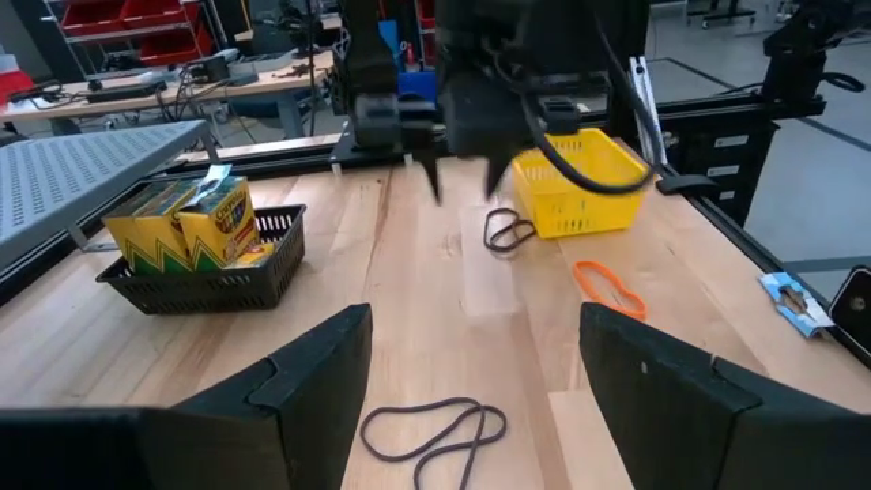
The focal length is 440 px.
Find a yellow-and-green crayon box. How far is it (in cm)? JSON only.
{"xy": [219, 225], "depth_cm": 36.1}
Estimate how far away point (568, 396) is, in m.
0.277
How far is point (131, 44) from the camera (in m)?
3.645
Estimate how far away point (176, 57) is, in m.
3.635
